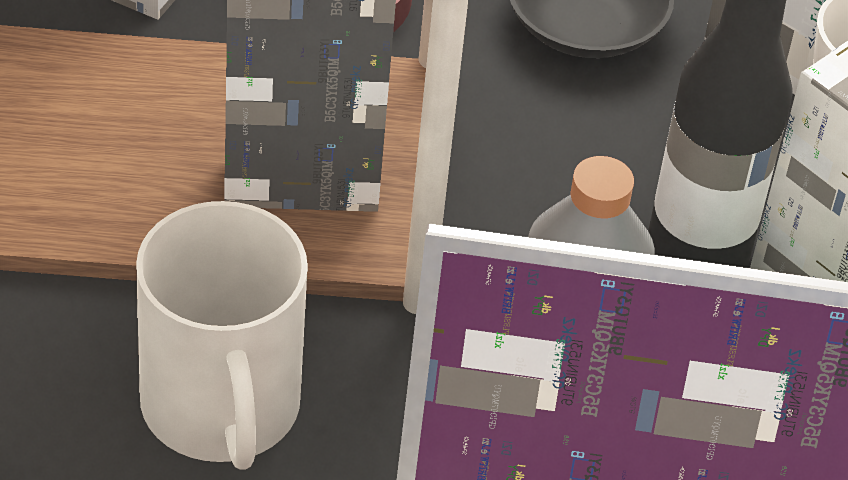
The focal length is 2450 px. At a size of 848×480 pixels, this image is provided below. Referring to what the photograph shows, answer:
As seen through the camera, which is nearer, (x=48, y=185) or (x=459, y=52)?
(x=459, y=52)

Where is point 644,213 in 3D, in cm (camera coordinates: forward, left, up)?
(142.6, -12.8, 1.5)

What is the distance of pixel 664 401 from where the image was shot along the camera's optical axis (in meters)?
1.158

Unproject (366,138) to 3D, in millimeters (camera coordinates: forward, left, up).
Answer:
(1348, 32, 56)

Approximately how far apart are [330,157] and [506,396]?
24.5 centimetres

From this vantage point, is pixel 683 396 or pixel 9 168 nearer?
pixel 683 396

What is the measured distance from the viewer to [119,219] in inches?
54.21

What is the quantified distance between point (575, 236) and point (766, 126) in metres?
0.139

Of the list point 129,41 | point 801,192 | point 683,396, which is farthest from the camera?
point 129,41

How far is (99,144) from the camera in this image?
4.638 ft

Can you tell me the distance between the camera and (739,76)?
1.271m

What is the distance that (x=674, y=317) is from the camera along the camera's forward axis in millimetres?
1127

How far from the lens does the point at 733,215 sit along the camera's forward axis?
1.338 metres

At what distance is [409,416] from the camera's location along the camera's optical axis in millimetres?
1181

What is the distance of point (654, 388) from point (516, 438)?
0.074m

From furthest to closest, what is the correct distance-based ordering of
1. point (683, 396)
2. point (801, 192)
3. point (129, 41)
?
point (129, 41) > point (801, 192) > point (683, 396)

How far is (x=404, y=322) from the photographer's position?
135.9cm

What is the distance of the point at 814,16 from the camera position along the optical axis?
1.449 meters

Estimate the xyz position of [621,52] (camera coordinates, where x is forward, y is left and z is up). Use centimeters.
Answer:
(148.2, -11.9, 11.3)

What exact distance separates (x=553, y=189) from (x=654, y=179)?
0.201 ft

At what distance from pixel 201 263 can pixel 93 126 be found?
0.170m

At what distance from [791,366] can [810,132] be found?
20.4 centimetres

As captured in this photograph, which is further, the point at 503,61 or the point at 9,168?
the point at 503,61
